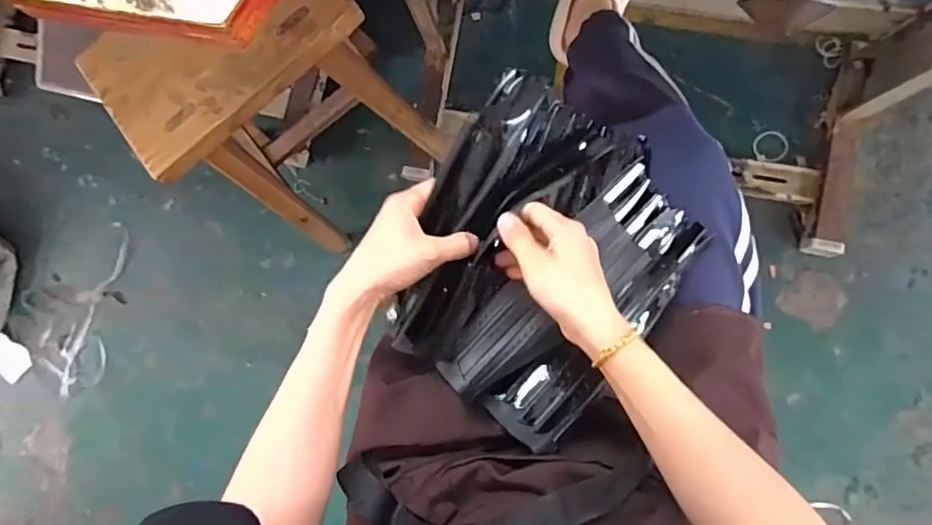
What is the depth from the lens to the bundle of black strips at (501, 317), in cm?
46.1
